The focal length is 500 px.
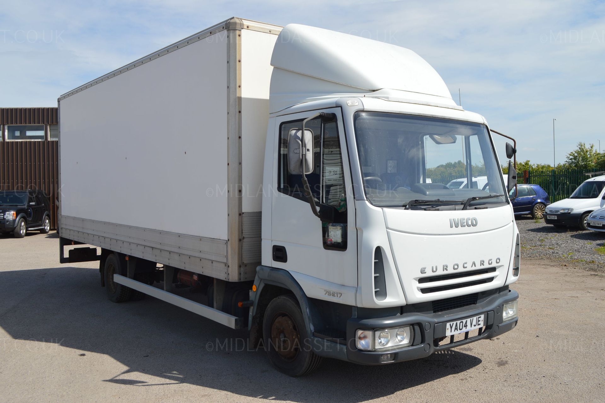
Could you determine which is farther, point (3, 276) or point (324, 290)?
point (3, 276)

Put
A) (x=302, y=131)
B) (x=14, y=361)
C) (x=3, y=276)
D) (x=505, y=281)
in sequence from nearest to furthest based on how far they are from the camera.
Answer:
(x=302, y=131) → (x=505, y=281) → (x=14, y=361) → (x=3, y=276)

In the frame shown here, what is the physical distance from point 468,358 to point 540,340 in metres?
1.16

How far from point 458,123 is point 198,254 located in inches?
123

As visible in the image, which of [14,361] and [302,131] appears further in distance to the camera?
[14,361]

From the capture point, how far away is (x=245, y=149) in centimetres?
518

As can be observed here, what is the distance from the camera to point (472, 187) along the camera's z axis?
4.70m

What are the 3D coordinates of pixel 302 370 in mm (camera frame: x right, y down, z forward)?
(4, 1585, 4707)

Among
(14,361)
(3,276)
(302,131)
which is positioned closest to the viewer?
(302,131)

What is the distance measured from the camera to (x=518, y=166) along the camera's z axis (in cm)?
3869

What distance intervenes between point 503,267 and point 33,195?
21.0 m

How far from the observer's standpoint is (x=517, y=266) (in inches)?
197

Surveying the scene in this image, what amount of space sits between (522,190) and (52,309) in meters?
17.6

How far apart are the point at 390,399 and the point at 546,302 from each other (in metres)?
4.66

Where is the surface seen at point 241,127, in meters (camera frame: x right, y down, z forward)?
(-0.63, -0.76, 5.16)

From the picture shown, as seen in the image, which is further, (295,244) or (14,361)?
(14,361)

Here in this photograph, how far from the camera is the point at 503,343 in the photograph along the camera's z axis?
5941 millimetres

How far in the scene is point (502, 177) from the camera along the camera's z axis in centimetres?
501

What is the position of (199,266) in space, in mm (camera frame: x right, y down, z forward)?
(-1170, 742, 5684)

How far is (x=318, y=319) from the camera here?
4461mm

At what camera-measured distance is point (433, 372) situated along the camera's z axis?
504 centimetres

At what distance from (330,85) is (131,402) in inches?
133

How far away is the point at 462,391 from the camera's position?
4527 mm
